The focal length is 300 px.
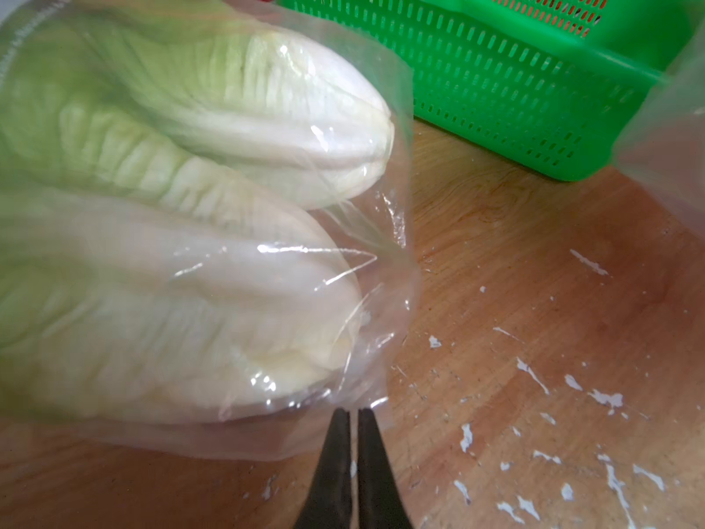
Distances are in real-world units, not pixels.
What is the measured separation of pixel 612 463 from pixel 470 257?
0.395 ft

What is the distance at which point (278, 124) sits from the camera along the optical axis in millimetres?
128

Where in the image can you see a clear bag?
[387, 284]

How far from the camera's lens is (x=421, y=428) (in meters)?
0.144

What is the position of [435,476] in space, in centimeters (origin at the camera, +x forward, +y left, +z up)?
(13.5, -3.7, -8.9)

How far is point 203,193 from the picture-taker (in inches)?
3.90

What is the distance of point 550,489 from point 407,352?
85mm

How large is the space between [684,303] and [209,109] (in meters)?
0.313

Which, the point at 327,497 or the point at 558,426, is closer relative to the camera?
the point at 327,497

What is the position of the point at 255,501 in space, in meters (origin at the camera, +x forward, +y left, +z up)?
(0.124, 0.039, -0.090)

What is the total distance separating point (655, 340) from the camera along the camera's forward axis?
185 mm

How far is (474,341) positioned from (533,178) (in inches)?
6.31

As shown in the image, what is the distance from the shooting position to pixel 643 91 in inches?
6.45

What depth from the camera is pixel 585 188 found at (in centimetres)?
25.2

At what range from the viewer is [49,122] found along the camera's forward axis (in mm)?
90

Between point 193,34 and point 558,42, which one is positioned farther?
point 558,42

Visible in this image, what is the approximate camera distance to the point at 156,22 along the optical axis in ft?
0.385
